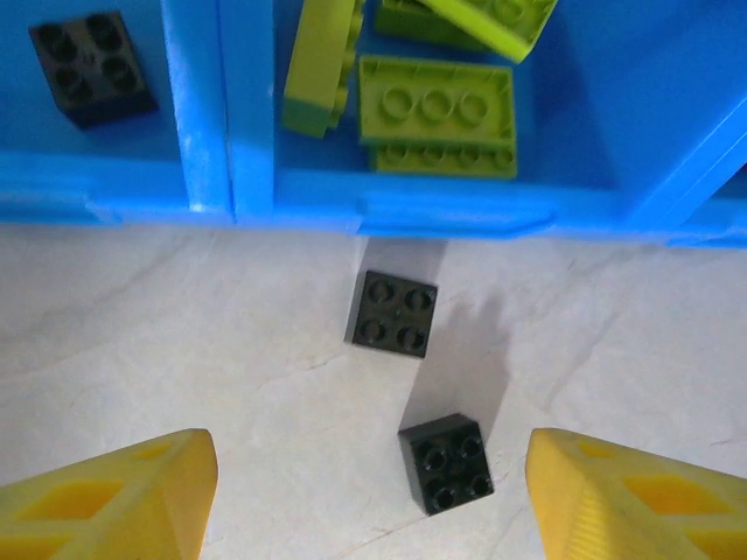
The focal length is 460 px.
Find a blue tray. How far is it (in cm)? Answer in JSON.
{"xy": [292, 198], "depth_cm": 14.1}
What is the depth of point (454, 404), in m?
0.211
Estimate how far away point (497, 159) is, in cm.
19.3
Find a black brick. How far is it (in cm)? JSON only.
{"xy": [91, 68], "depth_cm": 16.8}
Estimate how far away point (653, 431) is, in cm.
23.4
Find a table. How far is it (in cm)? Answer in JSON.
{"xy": [175, 338], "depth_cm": 18.6}
